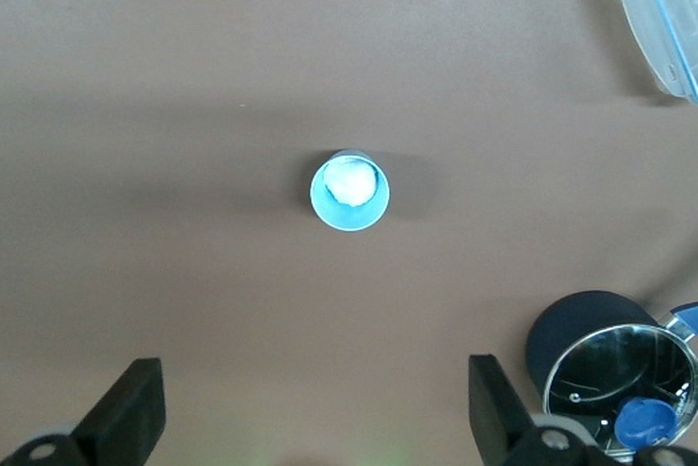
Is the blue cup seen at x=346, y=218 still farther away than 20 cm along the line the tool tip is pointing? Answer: Yes.
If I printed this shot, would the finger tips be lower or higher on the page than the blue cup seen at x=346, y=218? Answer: Lower.
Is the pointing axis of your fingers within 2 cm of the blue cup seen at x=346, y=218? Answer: No.
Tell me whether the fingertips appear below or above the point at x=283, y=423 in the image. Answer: Above.
